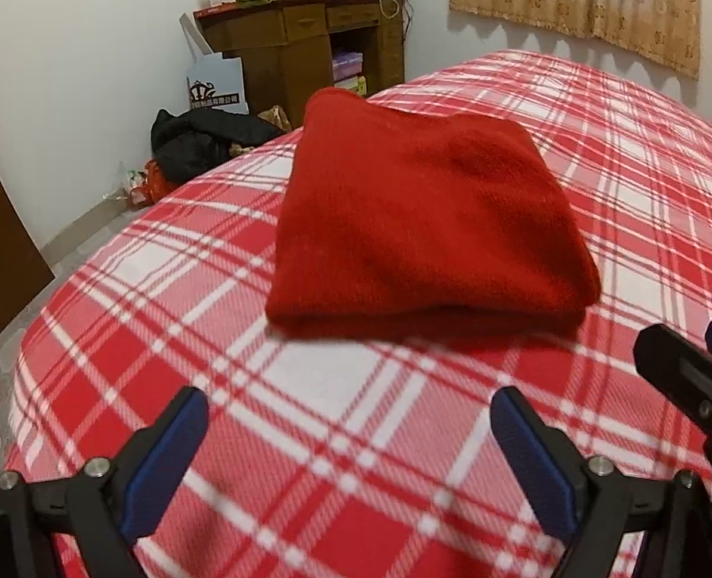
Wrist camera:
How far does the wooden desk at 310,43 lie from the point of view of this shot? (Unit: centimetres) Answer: 132.4 centimetres
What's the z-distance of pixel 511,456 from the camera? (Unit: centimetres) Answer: 9.5 centimetres
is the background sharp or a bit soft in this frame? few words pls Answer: a bit soft
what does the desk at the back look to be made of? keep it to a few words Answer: brown wood
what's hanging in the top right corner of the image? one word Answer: curtain
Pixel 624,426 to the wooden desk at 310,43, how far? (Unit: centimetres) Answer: 167.8 centimetres
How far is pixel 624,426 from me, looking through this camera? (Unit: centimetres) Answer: 12.9 centimetres
